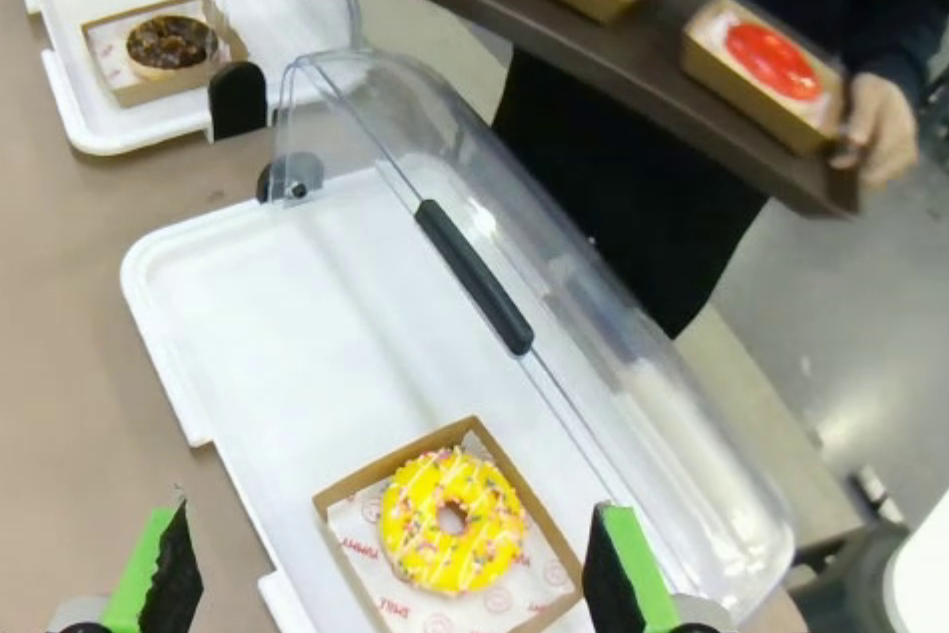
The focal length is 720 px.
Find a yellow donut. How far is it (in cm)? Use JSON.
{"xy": [440, 562], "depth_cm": 42.7}
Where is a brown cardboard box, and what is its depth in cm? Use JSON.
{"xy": [804, 126], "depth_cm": 40.3}
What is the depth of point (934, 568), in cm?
50.4
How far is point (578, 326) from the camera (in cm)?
37.8
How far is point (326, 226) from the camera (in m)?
0.592
